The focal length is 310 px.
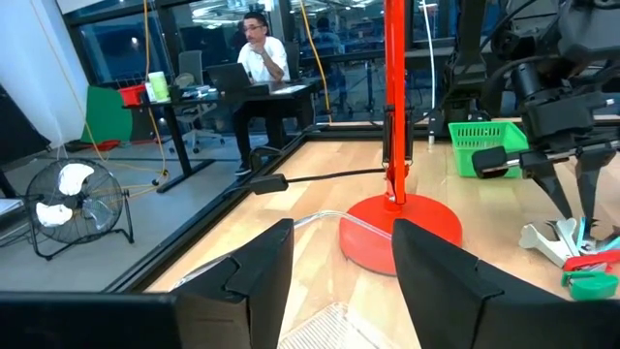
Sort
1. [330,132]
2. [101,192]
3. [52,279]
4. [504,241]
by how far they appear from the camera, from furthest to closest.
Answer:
[101,192], [52,279], [330,132], [504,241]

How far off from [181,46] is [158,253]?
3.795 meters

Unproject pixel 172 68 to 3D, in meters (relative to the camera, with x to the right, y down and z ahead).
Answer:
(-1.608, -1.255, 3.585)

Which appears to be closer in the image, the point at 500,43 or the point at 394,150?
the point at 394,150

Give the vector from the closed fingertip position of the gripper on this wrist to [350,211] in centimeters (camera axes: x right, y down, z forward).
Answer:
(4.1, 2.8, 32.4)

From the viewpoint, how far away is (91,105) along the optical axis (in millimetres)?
3718

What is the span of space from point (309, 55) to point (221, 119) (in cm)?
121.7

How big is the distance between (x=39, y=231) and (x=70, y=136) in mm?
2208

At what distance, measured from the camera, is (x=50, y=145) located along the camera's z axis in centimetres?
363.8

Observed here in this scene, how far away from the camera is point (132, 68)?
384.7 cm

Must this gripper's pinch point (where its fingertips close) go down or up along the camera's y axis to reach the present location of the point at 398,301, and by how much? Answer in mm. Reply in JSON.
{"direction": "down", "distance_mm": 107}

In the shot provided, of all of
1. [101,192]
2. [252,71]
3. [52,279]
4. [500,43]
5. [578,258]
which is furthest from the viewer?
[252,71]

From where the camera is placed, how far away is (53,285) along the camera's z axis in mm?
1802

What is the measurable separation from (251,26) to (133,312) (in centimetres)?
256.3

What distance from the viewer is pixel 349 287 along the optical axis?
34.2 centimetres

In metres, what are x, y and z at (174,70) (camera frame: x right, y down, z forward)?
(-1.590, -1.235, 3.594)

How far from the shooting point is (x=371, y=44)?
3.300 m

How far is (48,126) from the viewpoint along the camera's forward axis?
357.4 centimetres

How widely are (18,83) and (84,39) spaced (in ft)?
3.075

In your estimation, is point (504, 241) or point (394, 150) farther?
point (504, 241)

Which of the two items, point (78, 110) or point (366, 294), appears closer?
point (366, 294)

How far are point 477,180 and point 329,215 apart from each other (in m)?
0.262

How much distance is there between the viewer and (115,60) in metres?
3.855

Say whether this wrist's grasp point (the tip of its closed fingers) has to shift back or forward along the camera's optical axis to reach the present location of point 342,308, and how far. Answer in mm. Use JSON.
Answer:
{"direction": "forward", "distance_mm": 207}

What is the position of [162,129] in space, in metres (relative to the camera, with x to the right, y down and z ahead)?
(-1.755, -0.560, 3.639)

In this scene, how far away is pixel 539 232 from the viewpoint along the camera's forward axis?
0.380 metres

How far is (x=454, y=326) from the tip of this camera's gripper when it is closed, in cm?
4.9
